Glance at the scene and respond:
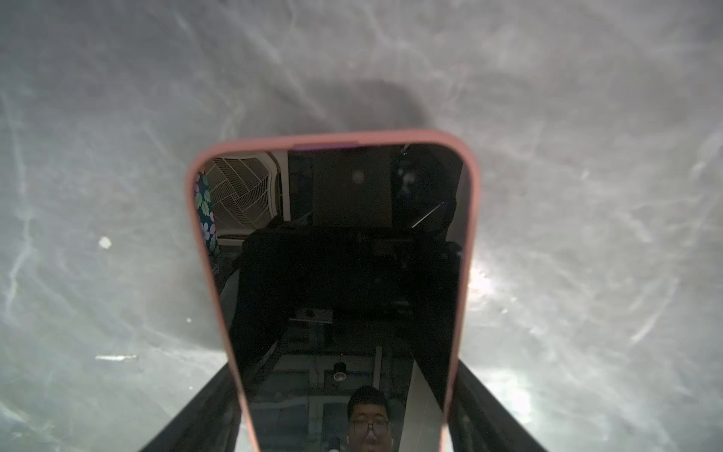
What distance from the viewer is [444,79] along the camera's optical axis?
0.238ft

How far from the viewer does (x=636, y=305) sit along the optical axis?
0.301ft

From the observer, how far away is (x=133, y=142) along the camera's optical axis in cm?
8.2

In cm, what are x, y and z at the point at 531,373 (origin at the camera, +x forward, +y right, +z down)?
(10.3, 7.7, 5.6)

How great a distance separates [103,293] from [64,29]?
0.279 ft

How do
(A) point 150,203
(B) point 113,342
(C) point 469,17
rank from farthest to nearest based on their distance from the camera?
(B) point 113,342 > (A) point 150,203 > (C) point 469,17

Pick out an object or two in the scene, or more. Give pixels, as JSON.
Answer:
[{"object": "pink phone case", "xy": [332, 138]}]

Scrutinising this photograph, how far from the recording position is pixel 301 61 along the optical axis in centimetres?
7.3

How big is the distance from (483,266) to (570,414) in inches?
3.20

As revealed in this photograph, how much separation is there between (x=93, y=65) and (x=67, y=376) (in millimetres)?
129

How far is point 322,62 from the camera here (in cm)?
7.3

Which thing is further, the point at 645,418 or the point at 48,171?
the point at 645,418

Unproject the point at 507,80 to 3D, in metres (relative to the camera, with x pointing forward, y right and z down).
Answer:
(0.072, 0.046, -0.040)

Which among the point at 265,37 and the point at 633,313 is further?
the point at 633,313

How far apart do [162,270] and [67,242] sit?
0.036 meters

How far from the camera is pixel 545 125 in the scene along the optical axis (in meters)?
0.075

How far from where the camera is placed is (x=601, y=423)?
11.0 centimetres

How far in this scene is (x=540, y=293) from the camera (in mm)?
92
